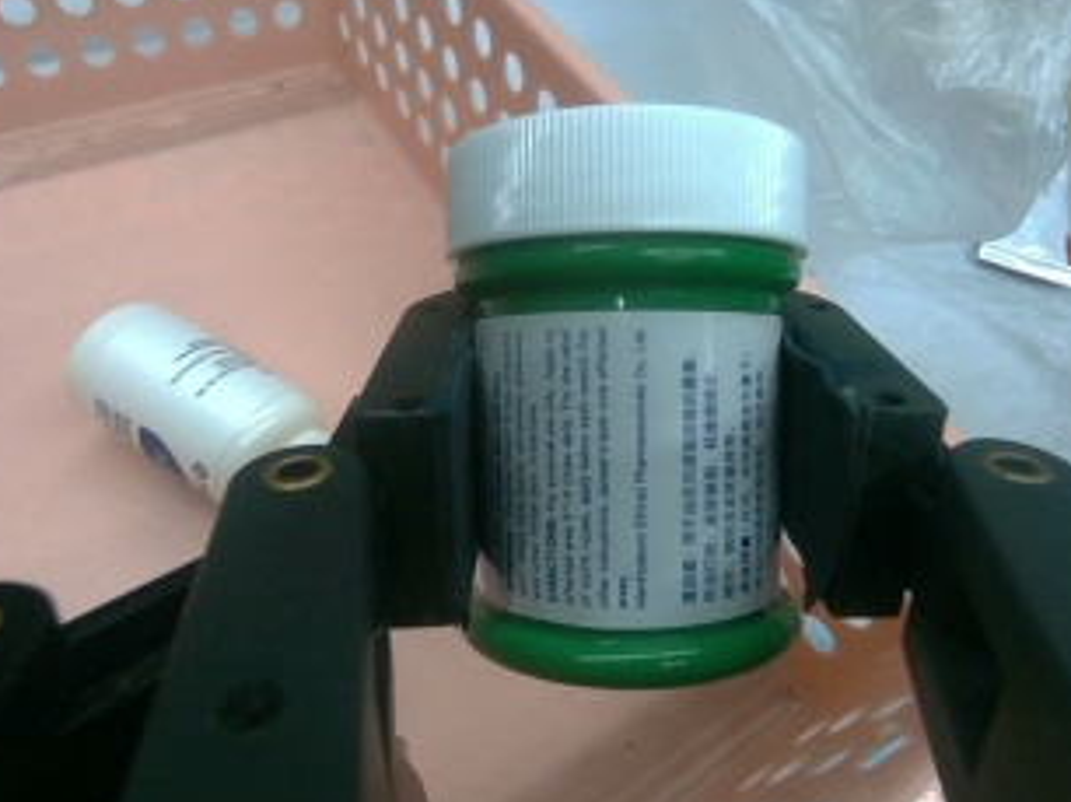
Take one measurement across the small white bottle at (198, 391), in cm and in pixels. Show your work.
Actual size ~ 2.9 cm
Endpoints: (150, 457), (231, 347)
Size in pixels = sqrt((231 - 150)**2 + (457 - 347)**2) = 137 px
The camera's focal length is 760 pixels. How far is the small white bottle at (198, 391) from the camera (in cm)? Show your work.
Depth = focal length * actual size / size in pixels = 760 * 2.9 / 137 = 16.1 cm
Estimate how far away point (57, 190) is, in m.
0.228
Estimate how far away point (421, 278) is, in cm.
22.7
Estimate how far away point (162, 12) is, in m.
0.234
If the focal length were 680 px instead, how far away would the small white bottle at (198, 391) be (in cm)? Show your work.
Depth = focal length * actual size / size in pixels = 680 * 2.9 / 137 = 14.4 cm
